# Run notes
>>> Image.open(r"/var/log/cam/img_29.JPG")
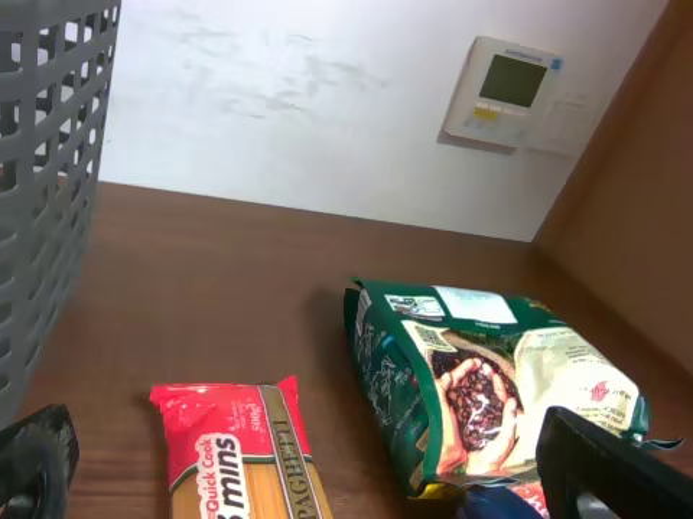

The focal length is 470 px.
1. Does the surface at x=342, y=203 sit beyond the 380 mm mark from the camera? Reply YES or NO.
YES
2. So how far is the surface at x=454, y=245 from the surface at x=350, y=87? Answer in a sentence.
The distance separating the surface at x=454, y=245 and the surface at x=350, y=87 is roughly 265 mm.
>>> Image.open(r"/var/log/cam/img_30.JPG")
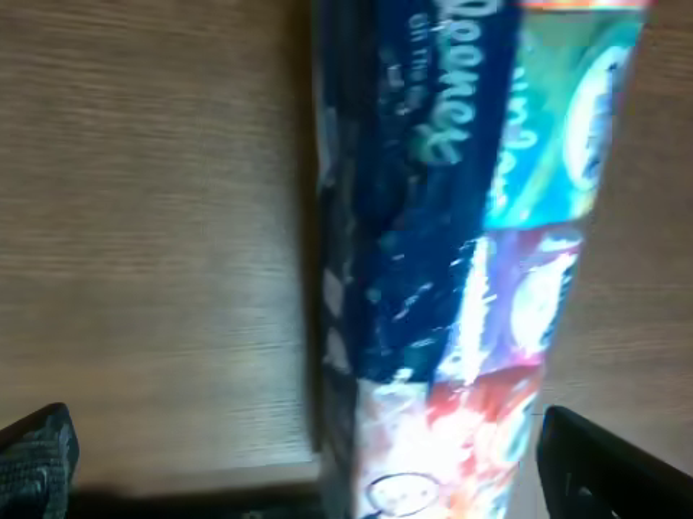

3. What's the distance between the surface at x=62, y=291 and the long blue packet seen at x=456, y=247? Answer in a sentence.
As the crow flies, the surface at x=62, y=291 to the long blue packet seen at x=456, y=247 is 144 mm.
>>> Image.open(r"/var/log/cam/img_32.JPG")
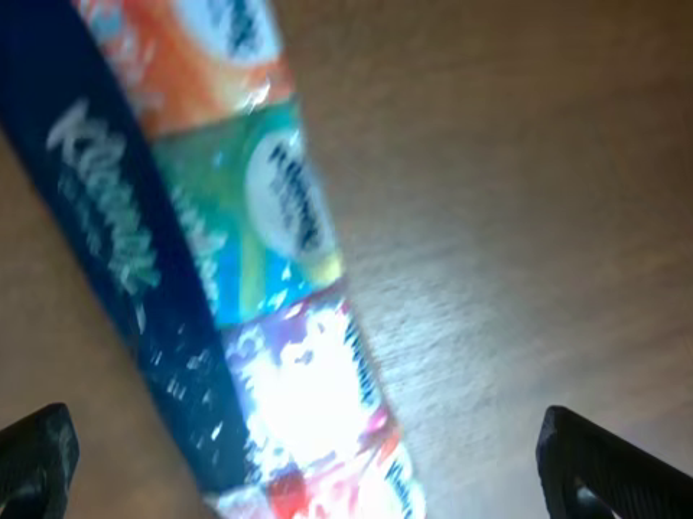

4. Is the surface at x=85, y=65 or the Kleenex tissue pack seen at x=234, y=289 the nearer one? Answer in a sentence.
Of the Kleenex tissue pack seen at x=234, y=289 and the surface at x=85, y=65, the one nearer the lens is the surface at x=85, y=65.
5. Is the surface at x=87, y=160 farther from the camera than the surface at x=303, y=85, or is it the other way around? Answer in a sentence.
Of the surface at x=87, y=160 and the surface at x=303, y=85, the one sitting further away is the surface at x=303, y=85.
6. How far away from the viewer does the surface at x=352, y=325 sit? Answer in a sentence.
Along the camera's viewing axis, the surface at x=352, y=325 is 143 mm out.
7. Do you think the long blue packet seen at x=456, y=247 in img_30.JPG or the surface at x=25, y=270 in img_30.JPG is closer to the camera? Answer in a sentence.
Of the long blue packet seen at x=456, y=247 in img_30.JPG and the surface at x=25, y=270 in img_30.JPG, the lower depth value goes to the long blue packet seen at x=456, y=247 in img_30.JPG.
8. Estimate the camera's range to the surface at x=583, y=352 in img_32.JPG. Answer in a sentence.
The depth of the surface at x=583, y=352 in img_32.JPG is 259 mm.
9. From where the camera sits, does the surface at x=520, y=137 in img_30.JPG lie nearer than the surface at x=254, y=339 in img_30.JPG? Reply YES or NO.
YES
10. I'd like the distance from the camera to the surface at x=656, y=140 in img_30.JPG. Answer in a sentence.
The surface at x=656, y=140 in img_30.JPG sits 208 mm from the camera.
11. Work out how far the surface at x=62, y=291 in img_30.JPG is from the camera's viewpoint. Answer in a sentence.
The surface at x=62, y=291 in img_30.JPG has a depth from the camera of 169 mm.
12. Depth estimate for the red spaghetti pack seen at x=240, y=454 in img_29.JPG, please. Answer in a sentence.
Looking through the camera, the red spaghetti pack seen at x=240, y=454 in img_29.JPG is about 243 mm away.
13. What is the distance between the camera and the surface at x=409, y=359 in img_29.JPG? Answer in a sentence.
The z-distance from the camera to the surface at x=409, y=359 in img_29.JPG is 302 mm.
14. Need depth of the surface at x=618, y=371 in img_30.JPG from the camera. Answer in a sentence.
The distance from the camera to the surface at x=618, y=371 in img_30.JPG is 274 mm.
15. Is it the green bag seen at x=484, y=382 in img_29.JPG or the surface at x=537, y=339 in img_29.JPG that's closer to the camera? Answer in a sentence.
Comparing the green bag seen at x=484, y=382 in img_29.JPG with the surface at x=537, y=339 in img_29.JPG, the nearer to the camera is the green bag seen at x=484, y=382 in img_29.JPG.
